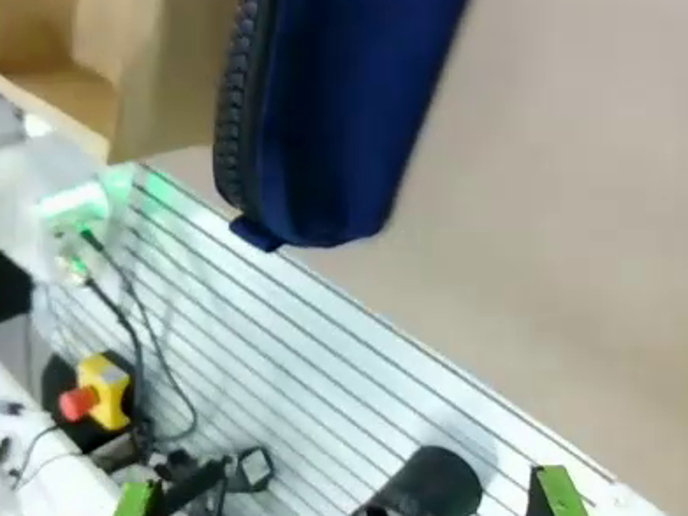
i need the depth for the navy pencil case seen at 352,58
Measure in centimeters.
27.7 cm
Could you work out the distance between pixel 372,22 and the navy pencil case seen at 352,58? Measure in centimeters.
1.9 cm
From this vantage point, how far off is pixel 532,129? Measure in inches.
11.4 in
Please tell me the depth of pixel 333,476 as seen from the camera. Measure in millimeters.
648 mm
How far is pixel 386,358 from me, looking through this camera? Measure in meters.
0.565 m
